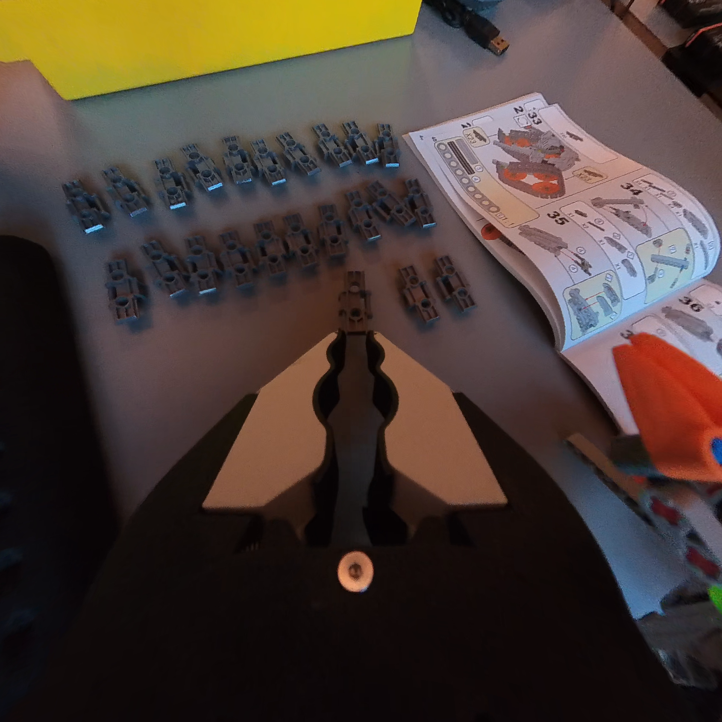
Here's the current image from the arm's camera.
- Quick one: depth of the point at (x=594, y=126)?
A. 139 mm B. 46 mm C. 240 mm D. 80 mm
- C.
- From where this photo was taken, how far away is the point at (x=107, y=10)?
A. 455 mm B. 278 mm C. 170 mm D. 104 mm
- C.
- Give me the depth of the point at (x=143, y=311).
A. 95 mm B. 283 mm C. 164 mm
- C.
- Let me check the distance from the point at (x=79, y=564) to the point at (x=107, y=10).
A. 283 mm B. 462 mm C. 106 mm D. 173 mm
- A.
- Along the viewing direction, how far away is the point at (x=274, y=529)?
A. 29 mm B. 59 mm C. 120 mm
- B.
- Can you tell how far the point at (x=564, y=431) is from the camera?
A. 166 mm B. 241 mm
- A.
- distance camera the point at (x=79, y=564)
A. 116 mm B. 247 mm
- A.
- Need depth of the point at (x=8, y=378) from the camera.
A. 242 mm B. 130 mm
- B.
